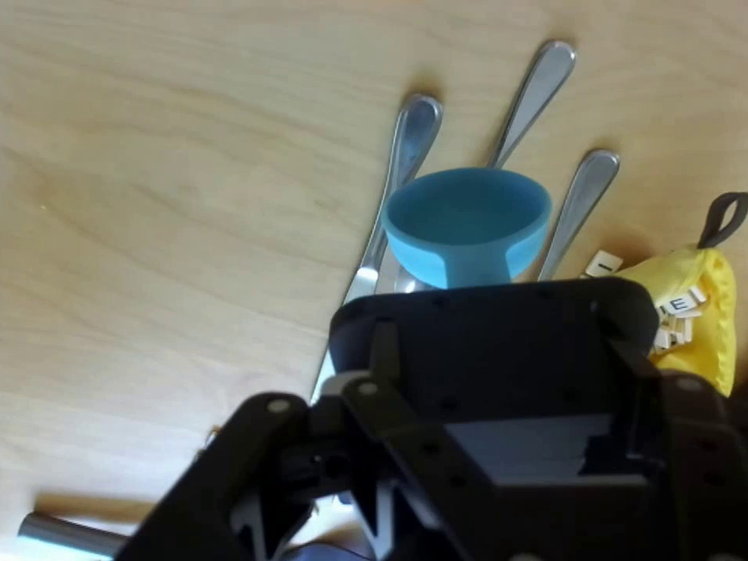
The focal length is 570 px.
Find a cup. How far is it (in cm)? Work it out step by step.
Position in the image: (490, 205)
Edge pixels: (386, 233), (547, 220)
Size in the image = √((547 - 386)² + (233 - 220)²) = 162 px
Real size ≈ 6.0 cm
Distance from the camera = focal length × real size / size in the image = 570 × 6.0 / 162 = 21.1 cm
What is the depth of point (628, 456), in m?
0.137
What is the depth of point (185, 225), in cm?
36.9
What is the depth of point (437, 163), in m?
0.357
